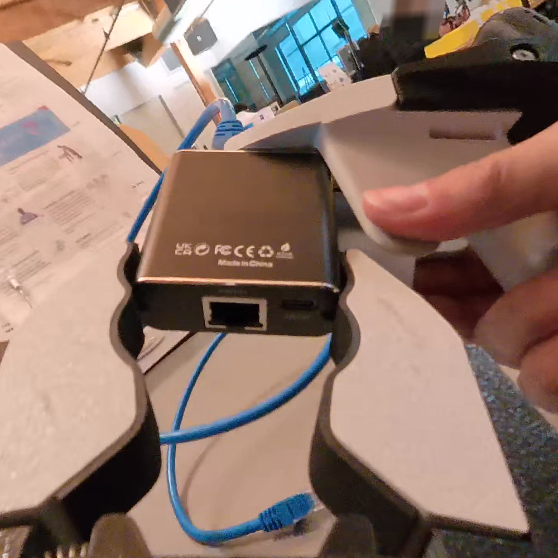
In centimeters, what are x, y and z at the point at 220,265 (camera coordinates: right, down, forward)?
(-1.5, -0.3, 11.2)

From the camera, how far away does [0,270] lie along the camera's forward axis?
468 mm

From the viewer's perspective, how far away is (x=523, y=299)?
0.137 metres

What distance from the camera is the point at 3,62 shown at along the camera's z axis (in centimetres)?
62.7

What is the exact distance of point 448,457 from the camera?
0.070 m

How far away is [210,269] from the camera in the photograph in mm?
111

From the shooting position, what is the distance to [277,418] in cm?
32.0

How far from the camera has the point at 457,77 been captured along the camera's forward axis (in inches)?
5.51

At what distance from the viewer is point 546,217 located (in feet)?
0.464

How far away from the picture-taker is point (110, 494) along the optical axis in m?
0.065

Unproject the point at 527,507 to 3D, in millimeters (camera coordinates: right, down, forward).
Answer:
(34, 31, 65)

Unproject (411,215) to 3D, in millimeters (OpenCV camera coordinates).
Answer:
(34, -16, 122)

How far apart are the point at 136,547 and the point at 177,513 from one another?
0.815ft
